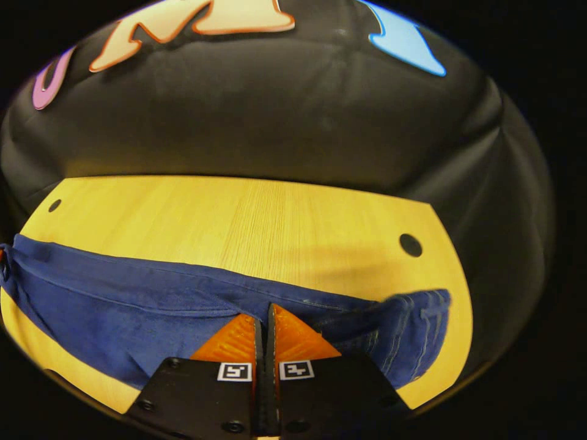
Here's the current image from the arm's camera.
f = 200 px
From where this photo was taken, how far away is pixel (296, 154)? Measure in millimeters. It's about 370 mm away.
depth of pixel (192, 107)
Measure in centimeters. Around 26.6 cm.
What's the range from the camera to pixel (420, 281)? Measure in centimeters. Its depth is about 24.6 cm.
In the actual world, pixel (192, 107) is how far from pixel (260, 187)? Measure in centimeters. approx 20.7 cm
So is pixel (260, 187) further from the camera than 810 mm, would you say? nope
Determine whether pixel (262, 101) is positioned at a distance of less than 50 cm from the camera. yep
